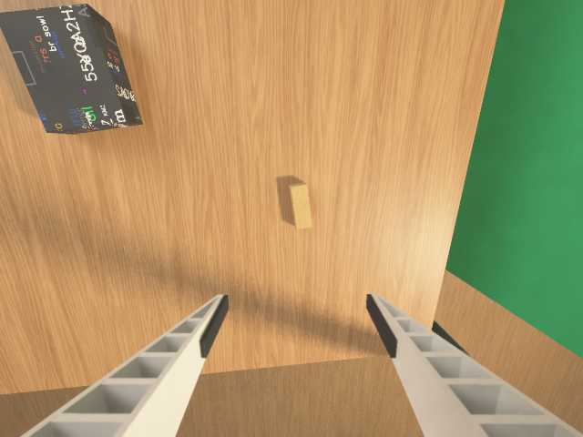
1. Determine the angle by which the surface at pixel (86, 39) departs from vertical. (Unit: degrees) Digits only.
90
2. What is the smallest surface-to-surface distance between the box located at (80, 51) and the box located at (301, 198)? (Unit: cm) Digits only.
17.5
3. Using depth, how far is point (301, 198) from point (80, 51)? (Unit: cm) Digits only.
24.7
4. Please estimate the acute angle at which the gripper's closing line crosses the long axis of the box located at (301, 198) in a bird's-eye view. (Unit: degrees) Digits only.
83
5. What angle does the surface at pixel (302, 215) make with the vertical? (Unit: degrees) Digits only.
90
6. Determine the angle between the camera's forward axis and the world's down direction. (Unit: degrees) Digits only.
18
